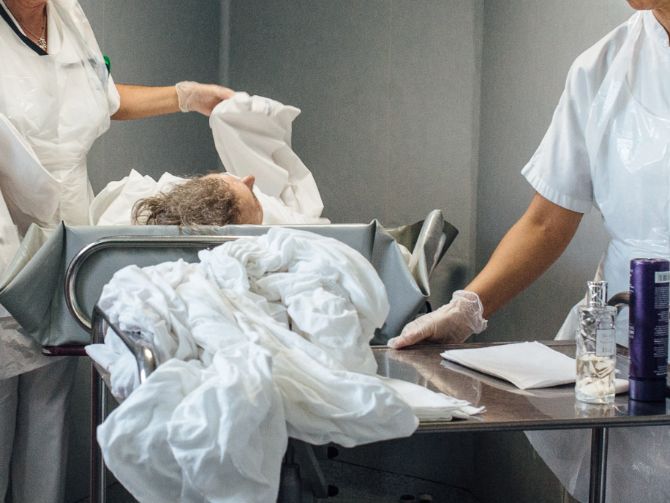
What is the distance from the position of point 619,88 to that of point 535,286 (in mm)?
1106

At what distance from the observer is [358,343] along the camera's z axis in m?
1.37

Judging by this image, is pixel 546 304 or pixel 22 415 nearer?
pixel 22 415

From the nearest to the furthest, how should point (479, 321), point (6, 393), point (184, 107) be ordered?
point (479, 321) → point (6, 393) → point (184, 107)

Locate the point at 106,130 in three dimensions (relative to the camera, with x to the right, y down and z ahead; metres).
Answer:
(-0.62, -0.33, 2.69)

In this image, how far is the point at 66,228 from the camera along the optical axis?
5.87 ft

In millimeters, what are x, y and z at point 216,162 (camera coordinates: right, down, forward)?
(-435, -327, 3639)

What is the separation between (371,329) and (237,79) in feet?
7.42

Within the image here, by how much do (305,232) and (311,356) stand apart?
39cm

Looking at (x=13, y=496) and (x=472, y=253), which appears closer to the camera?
(x=13, y=496)

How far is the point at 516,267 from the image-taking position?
6.32 feet

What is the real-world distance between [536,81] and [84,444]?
173 centimetres

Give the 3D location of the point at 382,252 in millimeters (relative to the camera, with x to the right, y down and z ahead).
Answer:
(90, 2, 1946)

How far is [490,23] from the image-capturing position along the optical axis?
3.15 m

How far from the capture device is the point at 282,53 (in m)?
3.50

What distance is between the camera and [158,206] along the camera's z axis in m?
2.10

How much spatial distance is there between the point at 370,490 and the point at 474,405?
2135 millimetres

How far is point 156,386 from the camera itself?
1095 mm

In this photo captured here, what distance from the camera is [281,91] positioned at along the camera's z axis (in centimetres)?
353

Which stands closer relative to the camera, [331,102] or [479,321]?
[479,321]

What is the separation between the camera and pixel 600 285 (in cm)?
147

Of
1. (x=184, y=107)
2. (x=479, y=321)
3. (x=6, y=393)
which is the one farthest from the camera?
(x=184, y=107)

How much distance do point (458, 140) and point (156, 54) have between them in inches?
40.1
